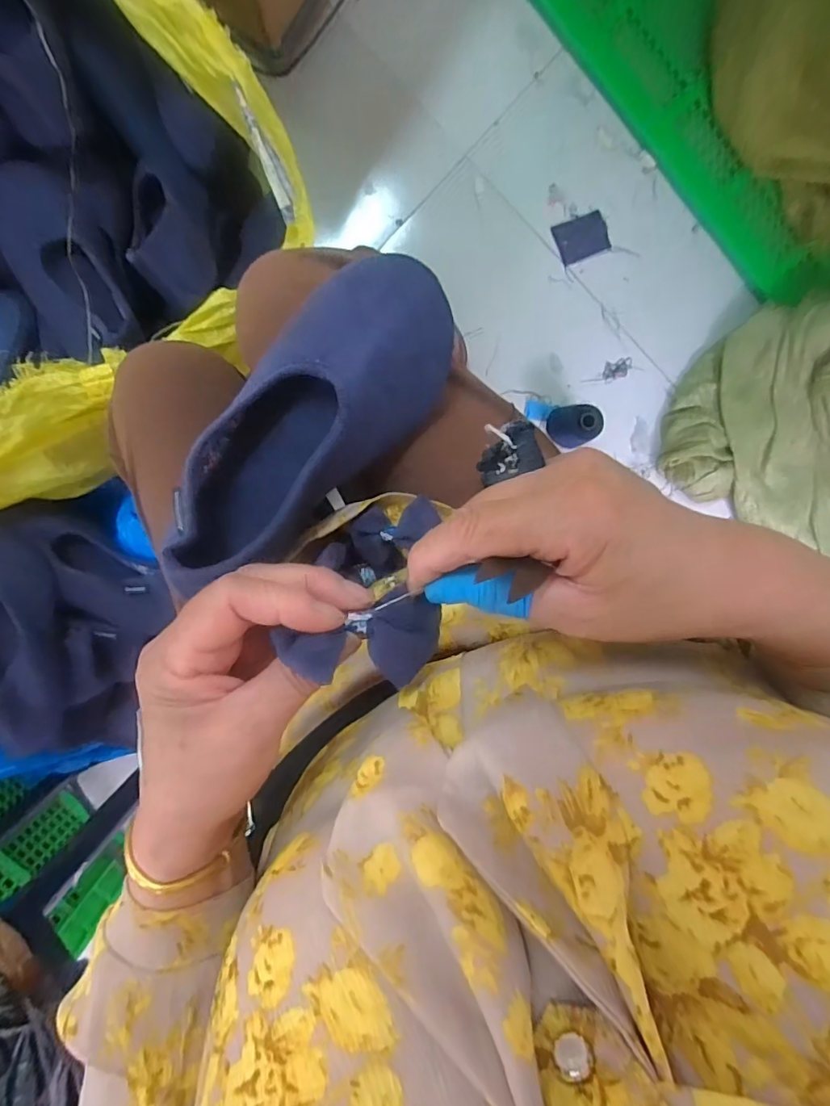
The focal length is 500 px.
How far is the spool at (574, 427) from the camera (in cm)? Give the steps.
Endpoints: (544, 426), (604, 426)
True size: about 8.9 cm
Size in the image = 604 - 544 = 60 px
Depth = focal length * true size / size in the image = 500 * 8.9 / 60 = 74.2 cm
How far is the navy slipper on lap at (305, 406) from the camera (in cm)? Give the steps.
Endpoints: (436, 277), (180, 601)
True size: about 25.9 cm
Size in the image = sqrt((436 - 180)^2 + (601 - 277)^2) = 413 px
Depth = focal length * true size / size in the image = 500 * 25.9 / 413 = 31.4 cm
